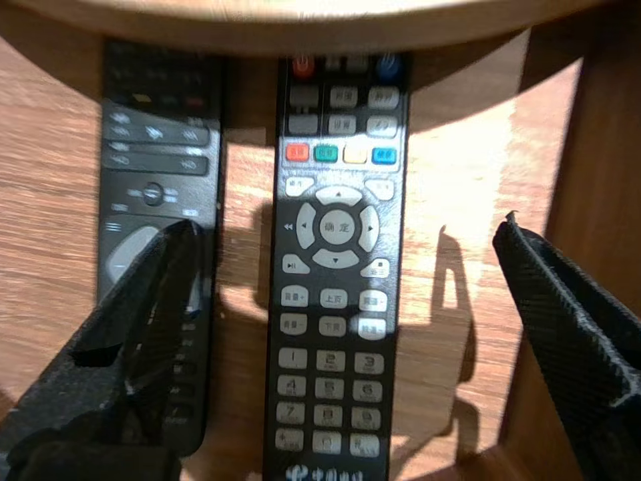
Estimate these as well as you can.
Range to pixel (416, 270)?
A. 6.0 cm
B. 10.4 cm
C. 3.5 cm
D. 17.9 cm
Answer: D
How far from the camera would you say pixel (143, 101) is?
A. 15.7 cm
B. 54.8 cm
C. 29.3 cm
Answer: A
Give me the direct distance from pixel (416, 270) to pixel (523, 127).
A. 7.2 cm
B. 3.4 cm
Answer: A
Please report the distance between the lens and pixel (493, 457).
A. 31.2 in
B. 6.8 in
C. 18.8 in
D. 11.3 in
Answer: B
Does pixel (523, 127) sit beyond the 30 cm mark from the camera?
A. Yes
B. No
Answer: B
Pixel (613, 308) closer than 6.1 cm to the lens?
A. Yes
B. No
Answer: B
